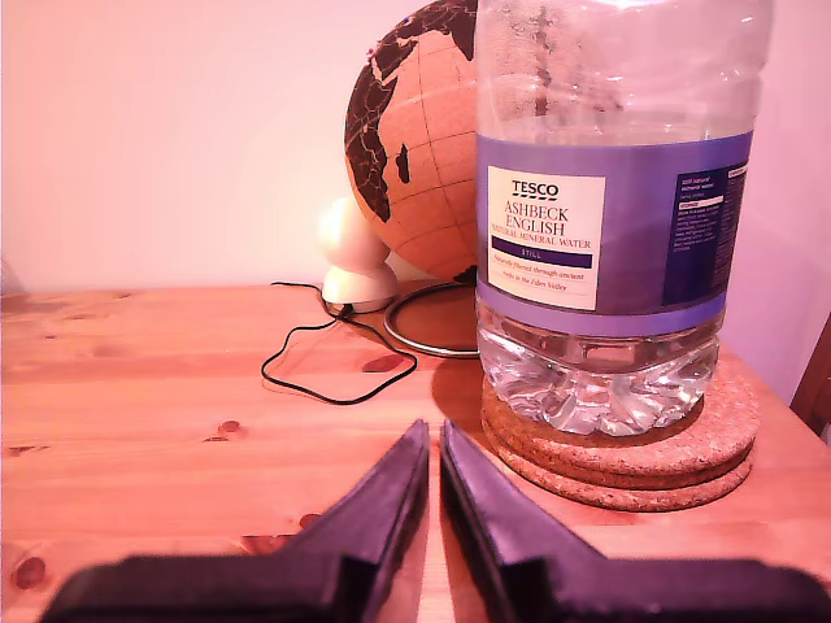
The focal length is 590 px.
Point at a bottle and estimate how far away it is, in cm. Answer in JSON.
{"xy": [618, 104], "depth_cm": 28.2}
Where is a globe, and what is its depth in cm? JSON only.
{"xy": [410, 116], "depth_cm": 44.6}
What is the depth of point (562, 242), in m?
0.312
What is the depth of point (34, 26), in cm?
63.2
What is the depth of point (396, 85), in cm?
45.4
